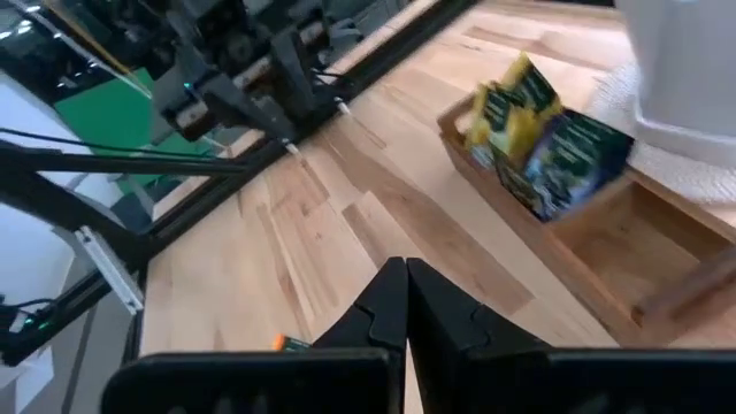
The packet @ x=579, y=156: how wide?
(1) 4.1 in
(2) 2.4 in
2
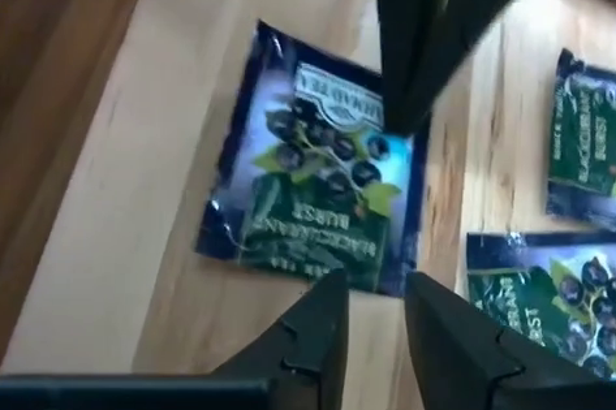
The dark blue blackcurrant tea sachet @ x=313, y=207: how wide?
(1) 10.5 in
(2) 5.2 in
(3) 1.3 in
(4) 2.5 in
4
